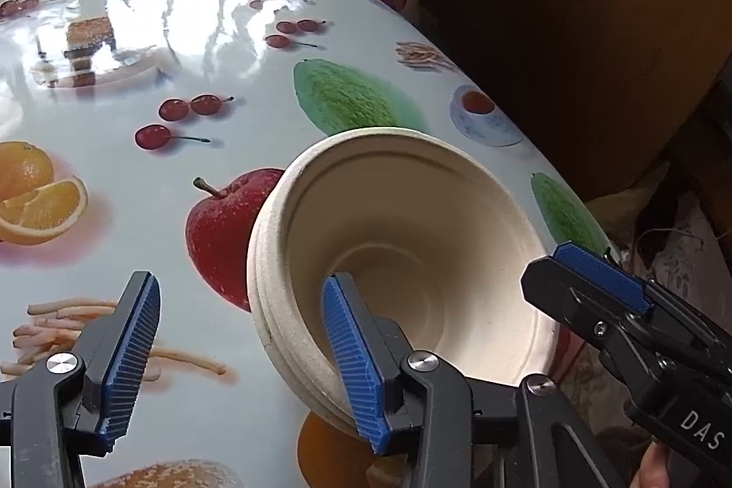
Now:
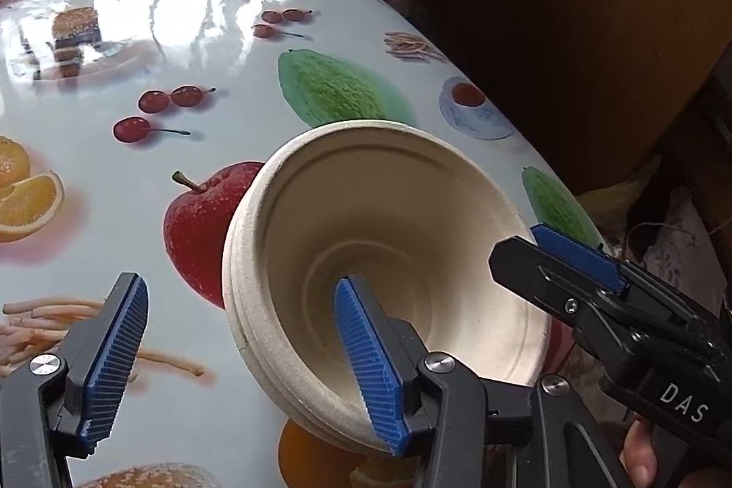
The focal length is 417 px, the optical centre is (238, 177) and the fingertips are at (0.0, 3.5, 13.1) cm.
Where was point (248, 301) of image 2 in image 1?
[273, 298]
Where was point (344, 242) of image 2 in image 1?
[360, 246]
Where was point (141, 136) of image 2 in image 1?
[162, 143]
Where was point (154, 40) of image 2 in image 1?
[169, 49]
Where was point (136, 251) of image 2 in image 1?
[160, 254]
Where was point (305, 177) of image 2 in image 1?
[324, 182]
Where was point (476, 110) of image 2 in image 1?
[486, 118]
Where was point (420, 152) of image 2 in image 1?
[434, 158]
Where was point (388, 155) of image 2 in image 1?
[403, 162]
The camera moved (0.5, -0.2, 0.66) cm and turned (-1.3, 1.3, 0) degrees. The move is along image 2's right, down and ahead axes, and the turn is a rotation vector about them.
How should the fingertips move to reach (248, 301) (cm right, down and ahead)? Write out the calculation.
Same point in image 1: (273, 298)
Lens distortion: too large to triangulate
Estimated depth ≈ 11.6 cm
Right of the camera ≈ 0.3 cm
Down from the camera ≈ 3.6 cm
Offset = (right, down, depth) - fingertips = (0.3, 3.6, 11.6) - (0.0, 3.5, 13.1) = (0.3, 0.1, -1.5) cm
Would closing now pinch that exact spot? yes
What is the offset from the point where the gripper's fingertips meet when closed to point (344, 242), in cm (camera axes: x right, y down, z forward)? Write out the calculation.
Same point in image 1: (360, 246)
Lens distortion: small
With the camera's turn undone = (360, 246) rotated by (1.3, -1.3, 0) degrees = (349, 236)
Shift in y = 236 - 242 = -6 px, too small to triangulate
Estimated depth ≈ 17.9 cm
Right of the camera ≈ 4.7 cm
Down from the camera ≈ 2.9 cm
Offset = (right, down, depth) - fingertips = (4.7, 2.9, 17.9) - (0.0, 3.5, 13.1) = (4.7, -0.6, 4.8) cm
Would closing now pinch that exact spot? no
